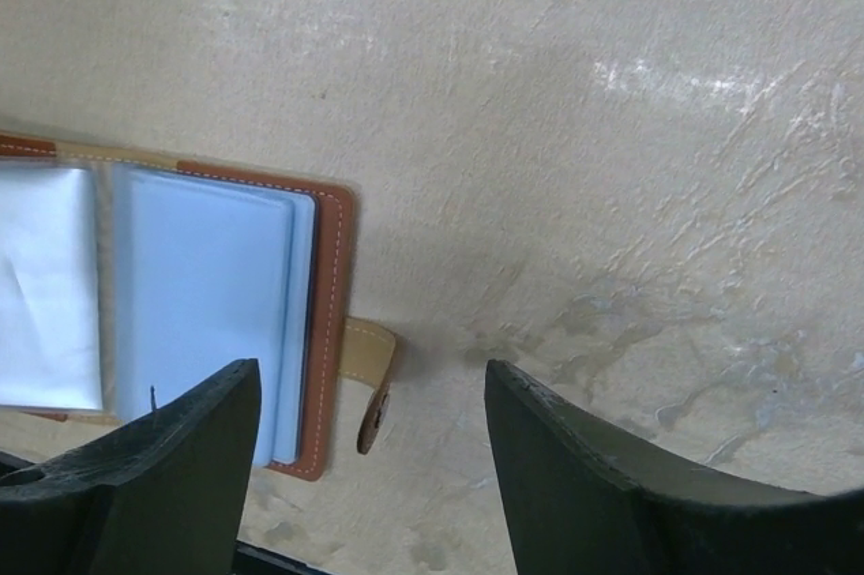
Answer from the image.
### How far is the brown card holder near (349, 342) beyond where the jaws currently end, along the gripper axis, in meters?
0.034 meters.

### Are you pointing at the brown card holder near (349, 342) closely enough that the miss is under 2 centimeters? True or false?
False.

